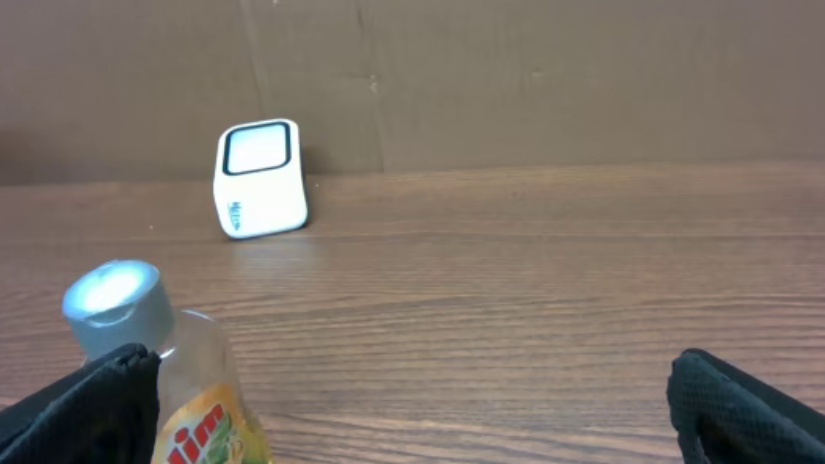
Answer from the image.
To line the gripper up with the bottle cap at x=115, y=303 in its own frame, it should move 112mm to the left and 42mm down.
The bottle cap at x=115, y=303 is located 140mm from the end effector's fingertips.
